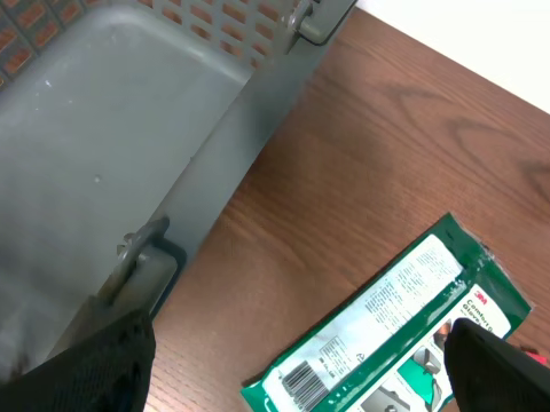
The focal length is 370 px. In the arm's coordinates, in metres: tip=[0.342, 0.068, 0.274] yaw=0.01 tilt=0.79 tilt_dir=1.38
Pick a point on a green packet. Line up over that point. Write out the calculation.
Green packet: at (364, 365)
Going straight down, the gripper lands at: (235, 329)
Gap right in the image ≈ 0.124 m
Gap up in the image ≈ -0.032 m
Image right, in the arm's axes = (cos(yaw), sin(yaw)) = (cos(0.01), sin(0.01)) = (1.000, 0.010)
Image up, in the arm's axes = (-sin(yaw), cos(yaw)) = (-0.010, 1.000)
Move = gap right * image right + gap up * image up = 0.124 * (1.000, 0.010) + (-0.032) * (-0.010, 1.000) = (0.124, -0.031) m
New position = tip + move = (0.342, 0.068) + (0.124, -0.031) = (0.466, 0.037) m
Distance to move = sqrt(0.124^2 + (-0.031)^2) = 0.128 m
Lined up before moving (within 0.02 m)? 0.128 >= 0.02, so no
